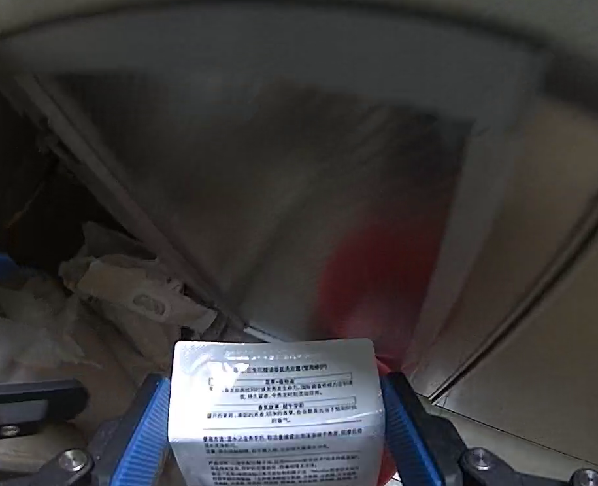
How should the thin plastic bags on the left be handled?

Pinch a loose fold and lift gently so the thin plastic doesn't tear.

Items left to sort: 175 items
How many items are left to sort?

175 items

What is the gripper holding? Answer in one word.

Packet

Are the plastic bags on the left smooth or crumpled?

They are crumpled.

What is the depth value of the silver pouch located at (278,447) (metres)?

0.096 meters

